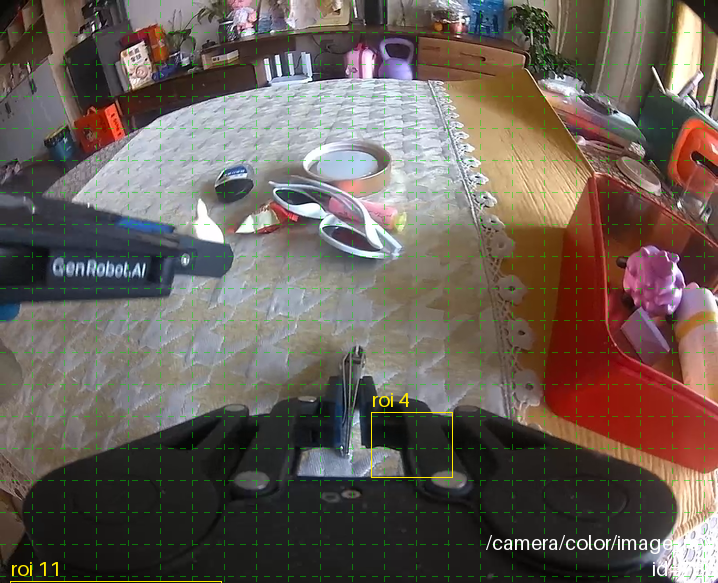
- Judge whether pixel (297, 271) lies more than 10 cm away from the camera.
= yes
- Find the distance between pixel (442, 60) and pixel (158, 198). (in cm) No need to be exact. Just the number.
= 151
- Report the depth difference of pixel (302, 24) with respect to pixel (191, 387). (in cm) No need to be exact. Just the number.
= 116
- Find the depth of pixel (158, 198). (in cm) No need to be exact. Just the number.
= 31
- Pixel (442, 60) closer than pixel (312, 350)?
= no
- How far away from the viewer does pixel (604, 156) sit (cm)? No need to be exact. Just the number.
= 36
